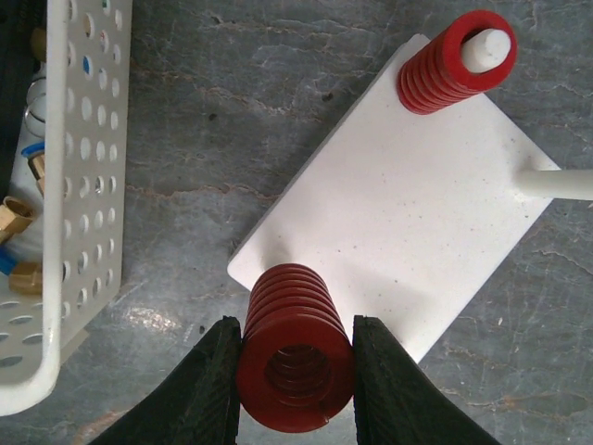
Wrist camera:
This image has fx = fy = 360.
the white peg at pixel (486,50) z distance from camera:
0.13 m
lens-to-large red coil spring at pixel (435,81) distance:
0.15 m
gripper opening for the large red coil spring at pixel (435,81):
0.03 m
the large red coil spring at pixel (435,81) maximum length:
0.06 m
